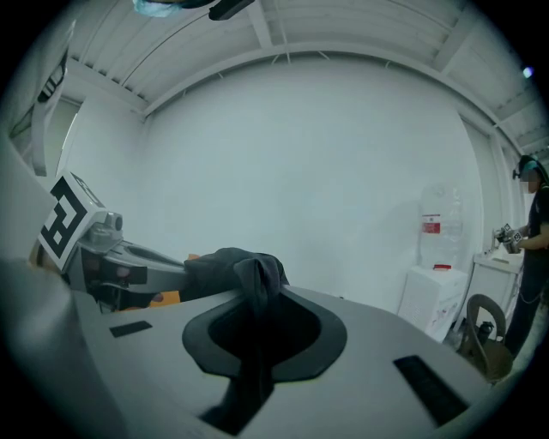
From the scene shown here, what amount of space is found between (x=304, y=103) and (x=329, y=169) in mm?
596

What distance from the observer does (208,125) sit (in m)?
0.990

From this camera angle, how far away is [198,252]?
3.088 ft

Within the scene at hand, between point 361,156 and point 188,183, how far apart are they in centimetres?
135.2

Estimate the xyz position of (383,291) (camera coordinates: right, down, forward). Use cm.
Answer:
(72.6, 47.4, 64.2)

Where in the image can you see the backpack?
[227, 266]

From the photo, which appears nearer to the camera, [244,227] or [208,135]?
[244,227]

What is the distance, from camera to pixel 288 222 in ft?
2.633

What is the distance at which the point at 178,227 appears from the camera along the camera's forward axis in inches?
39.36

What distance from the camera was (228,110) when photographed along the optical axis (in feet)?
3.103

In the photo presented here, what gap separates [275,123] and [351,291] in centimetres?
127.6

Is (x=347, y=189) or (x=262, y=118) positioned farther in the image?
(x=262, y=118)

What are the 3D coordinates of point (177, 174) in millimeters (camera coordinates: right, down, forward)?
(-904, -424, 1037)

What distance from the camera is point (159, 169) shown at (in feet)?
3.670

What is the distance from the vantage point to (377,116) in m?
0.674

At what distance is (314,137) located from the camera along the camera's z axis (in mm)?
781

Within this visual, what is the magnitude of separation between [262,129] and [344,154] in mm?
619

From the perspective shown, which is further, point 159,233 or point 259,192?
point 159,233
